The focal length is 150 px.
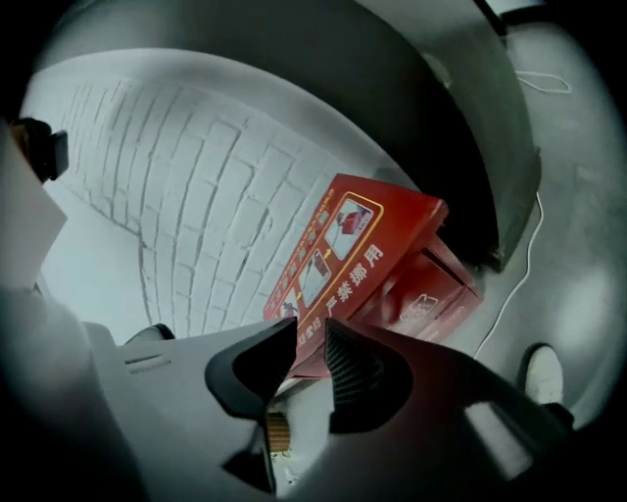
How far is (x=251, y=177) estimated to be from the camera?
0.261m

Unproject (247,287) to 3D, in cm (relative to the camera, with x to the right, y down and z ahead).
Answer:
(-18.9, 10.7, 38.8)

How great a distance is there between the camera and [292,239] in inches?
13.54

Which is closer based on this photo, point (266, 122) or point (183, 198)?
point (266, 122)

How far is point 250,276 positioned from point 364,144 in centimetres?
41.1

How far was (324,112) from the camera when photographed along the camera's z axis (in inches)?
8.42

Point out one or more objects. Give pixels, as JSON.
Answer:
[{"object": "red fire extinguisher box", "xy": [393, 255]}]

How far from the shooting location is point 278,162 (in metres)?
0.256

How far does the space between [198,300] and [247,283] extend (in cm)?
18.3

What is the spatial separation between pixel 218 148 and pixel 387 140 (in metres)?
0.319

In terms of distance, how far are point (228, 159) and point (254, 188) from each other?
77mm

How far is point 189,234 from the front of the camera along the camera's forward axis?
285 mm

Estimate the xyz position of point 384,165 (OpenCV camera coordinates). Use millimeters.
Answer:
(151, -183, 278)

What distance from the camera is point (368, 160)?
27.1 cm

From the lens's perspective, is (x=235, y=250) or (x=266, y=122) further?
(x=235, y=250)

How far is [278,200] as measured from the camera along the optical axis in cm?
29.3

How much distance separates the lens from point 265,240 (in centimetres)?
33.2

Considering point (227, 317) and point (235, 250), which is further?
point (227, 317)
